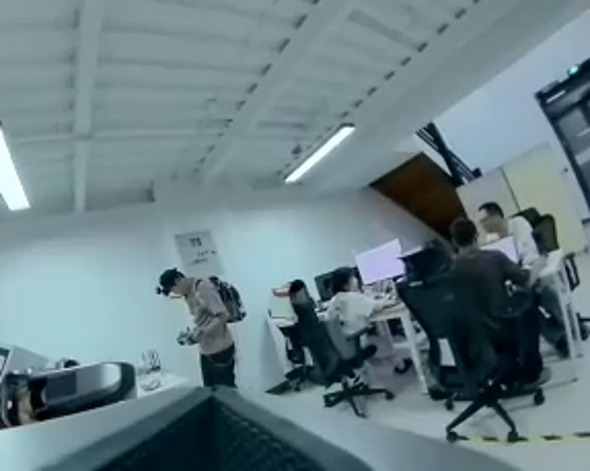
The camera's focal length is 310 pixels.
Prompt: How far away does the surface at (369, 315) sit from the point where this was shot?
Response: about 8.6 feet

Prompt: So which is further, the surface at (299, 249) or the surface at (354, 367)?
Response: the surface at (299, 249)

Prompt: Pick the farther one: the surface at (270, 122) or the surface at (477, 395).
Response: the surface at (270, 122)

